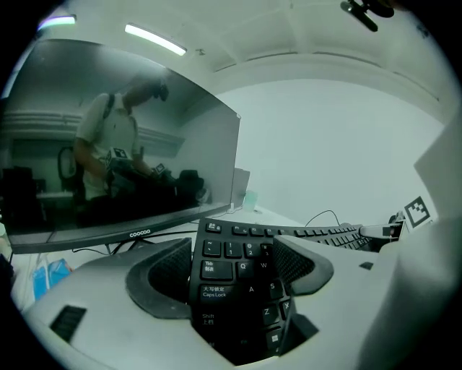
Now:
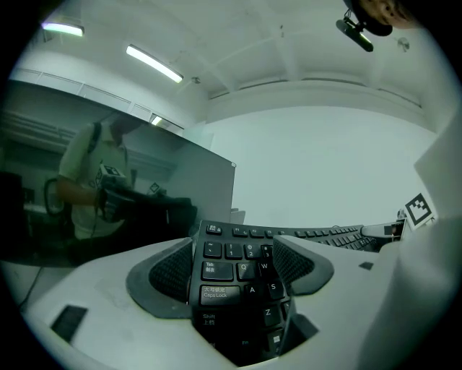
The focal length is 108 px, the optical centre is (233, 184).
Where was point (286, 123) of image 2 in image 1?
[295, 95]
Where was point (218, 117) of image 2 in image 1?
[224, 89]
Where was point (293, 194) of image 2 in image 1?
[298, 165]
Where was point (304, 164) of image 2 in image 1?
[311, 136]
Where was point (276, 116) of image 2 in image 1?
[285, 88]
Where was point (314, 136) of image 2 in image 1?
[323, 110]
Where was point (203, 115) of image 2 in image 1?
[209, 88]
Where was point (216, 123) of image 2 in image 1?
[223, 95]
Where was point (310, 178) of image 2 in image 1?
[316, 151]
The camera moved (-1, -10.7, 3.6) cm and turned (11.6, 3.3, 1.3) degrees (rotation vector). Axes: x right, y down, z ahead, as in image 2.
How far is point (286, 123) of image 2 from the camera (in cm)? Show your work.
Match in image 1: (295, 95)
Lens distortion: too large to triangulate
Depth by eye ~ 135.0 cm
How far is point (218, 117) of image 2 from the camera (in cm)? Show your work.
Match in image 1: (224, 89)
Lens distortion: too large to triangulate
Depth by eye ~ 244.8 cm
